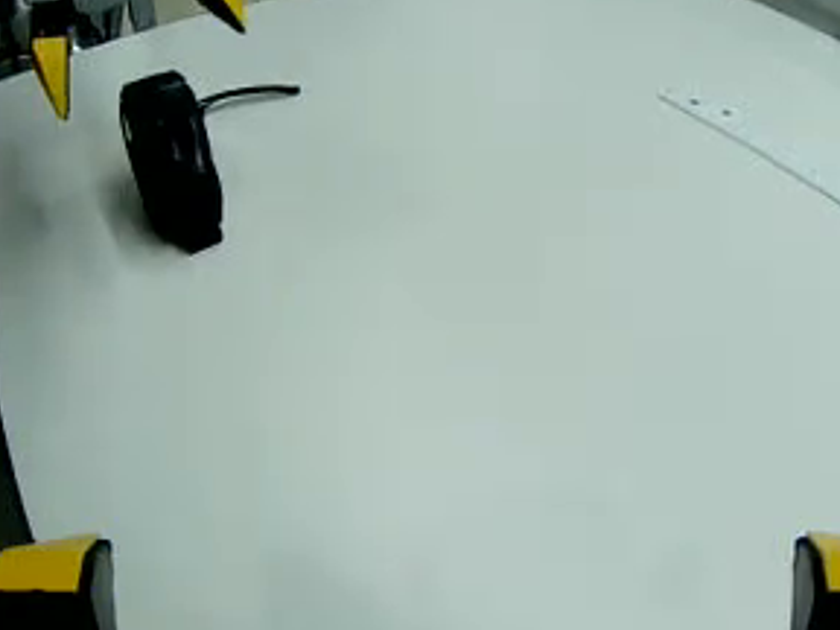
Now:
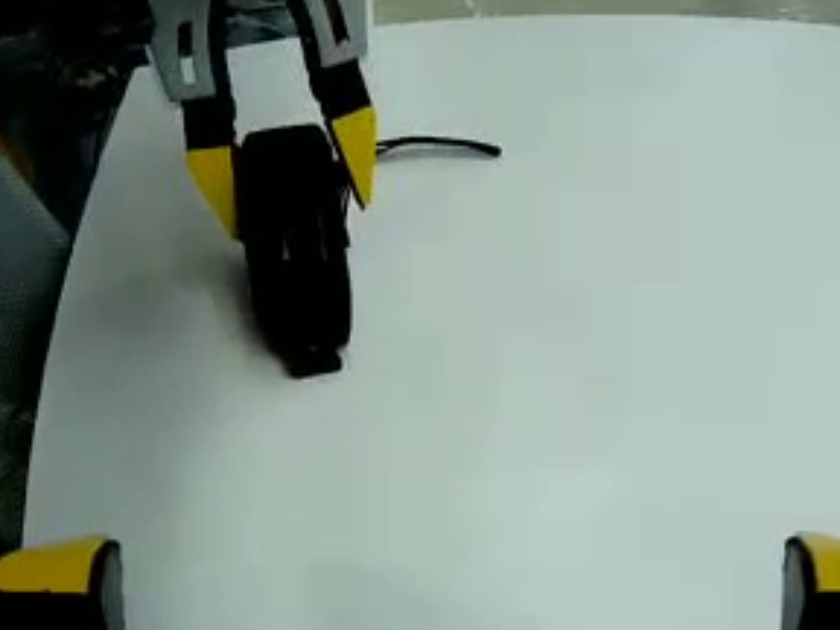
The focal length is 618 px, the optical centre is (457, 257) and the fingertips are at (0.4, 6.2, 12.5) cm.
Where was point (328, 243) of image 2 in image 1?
[202, 153]
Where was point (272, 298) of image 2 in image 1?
[160, 197]
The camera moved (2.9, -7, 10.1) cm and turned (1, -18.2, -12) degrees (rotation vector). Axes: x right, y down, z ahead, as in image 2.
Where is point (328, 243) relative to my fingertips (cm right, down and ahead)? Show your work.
Match in image 1: (202, 153)
Lens distortion: too large to triangulate
Depth ≈ 25.4 cm
Right of the camera = (x - centre x) * depth / focal length = (328 - 457) * 25.4 / 618 = -5.3 cm
Down from the camera = (y - centre y) * depth / focal length = (243 - 257) * 25.4 / 618 = -0.6 cm
Offset = (right, down, depth) - fingertips = (-5.3, -0.6, 25.4) - (0.4, 6.2, 12.5) = (-5.7, -6.8, 12.9) cm
Between the fingers? no
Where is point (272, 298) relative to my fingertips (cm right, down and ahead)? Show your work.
Match in image 1: (160, 197)
Lens distortion: too large to triangulate
Depth ≈ 26.0 cm
Right of the camera ≈ -8.0 cm
Down from the camera ≈ 1.8 cm
Offset = (right, down, depth) - fingertips = (-8.0, 1.8, 26.0) - (0.4, 6.2, 12.5) = (-8.4, -4.4, 13.5) cm
Between the fingers? no
